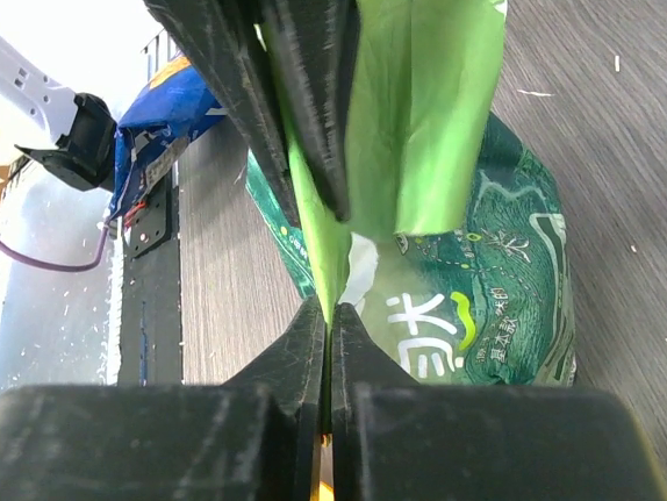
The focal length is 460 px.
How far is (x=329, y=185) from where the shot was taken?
5.42 inches

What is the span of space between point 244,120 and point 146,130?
0.313 m

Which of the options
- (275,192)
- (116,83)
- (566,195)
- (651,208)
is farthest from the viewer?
(116,83)

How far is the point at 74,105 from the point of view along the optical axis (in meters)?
0.461

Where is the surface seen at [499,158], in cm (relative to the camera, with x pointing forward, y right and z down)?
(20.7, 7.6, -4.2)

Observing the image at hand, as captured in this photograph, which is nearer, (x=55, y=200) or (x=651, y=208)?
(x=651, y=208)

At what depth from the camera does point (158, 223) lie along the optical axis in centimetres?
53.6

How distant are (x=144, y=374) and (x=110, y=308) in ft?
0.411

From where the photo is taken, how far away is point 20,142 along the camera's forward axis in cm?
44.3

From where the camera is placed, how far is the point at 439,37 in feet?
0.521

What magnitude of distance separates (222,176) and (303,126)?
389 millimetres

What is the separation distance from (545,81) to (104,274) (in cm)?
54.2

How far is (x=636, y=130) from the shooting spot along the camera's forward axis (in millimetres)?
260

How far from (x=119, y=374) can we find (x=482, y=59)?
0.485 m

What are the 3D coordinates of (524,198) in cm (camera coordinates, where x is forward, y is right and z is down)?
(19.8, 8.4, -2.3)

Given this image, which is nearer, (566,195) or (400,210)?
(400,210)

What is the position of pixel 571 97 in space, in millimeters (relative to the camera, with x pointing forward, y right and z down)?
(291, 153, -99)

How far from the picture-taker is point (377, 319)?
151 mm

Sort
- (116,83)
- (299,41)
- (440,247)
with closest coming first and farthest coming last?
(299,41) < (440,247) < (116,83)

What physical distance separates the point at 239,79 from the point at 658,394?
235 mm

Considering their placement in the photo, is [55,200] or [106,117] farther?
[55,200]

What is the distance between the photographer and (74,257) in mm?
661

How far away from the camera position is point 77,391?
1.36 inches
